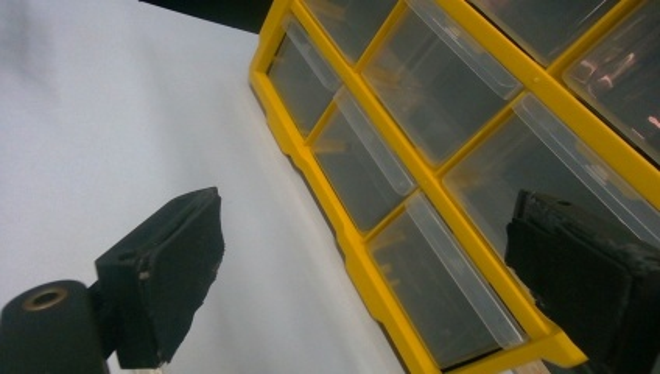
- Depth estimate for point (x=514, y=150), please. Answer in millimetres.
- about 210 millimetres
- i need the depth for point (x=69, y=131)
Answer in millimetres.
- about 252 millimetres
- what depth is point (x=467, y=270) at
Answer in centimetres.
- about 22.9 centimetres
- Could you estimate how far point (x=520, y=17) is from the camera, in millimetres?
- about 205 millimetres
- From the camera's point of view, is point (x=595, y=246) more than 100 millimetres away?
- no
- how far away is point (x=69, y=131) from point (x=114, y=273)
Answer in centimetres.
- about 25.5 centimetres
